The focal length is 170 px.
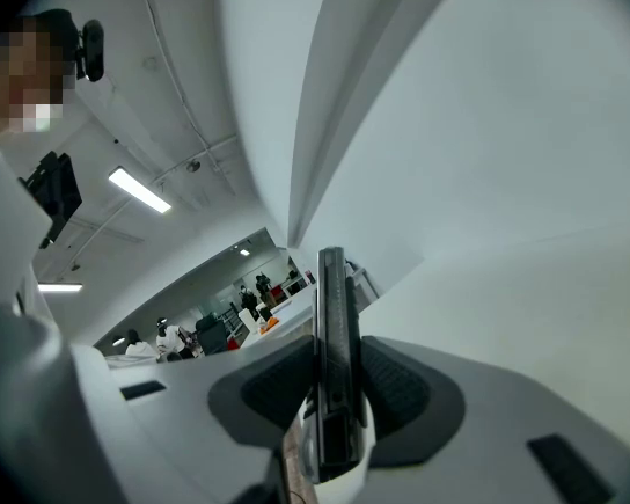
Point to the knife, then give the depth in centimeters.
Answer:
[332,350], 10.3 centimeters

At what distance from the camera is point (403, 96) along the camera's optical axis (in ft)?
1.092

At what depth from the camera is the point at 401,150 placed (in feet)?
1.464

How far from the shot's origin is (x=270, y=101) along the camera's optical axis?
0.664m

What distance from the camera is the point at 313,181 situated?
1.151m

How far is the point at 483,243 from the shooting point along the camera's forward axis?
34.9 centimetres

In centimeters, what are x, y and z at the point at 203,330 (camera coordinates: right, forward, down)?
(-138.8, 188.7, 96.4)

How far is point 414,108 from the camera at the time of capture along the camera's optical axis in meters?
0.330

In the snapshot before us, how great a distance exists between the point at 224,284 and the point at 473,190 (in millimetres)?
5749

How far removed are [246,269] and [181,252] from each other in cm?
197.5

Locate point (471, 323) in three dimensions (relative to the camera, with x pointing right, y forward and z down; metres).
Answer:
(0.267, 0.221, 0.127)

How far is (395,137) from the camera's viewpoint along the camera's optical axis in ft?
1.431

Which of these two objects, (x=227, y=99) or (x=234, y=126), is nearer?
(x=227, y=99)

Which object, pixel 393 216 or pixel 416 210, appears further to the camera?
pixel 393 216

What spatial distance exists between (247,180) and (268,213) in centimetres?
85.2

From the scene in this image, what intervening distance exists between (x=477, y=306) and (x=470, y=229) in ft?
0.795

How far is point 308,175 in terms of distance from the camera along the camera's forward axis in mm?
1081

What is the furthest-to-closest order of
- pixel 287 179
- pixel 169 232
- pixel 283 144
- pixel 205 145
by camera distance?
pixel 169 232
pixel 205 145
pixel 287 179
pixel 283 144
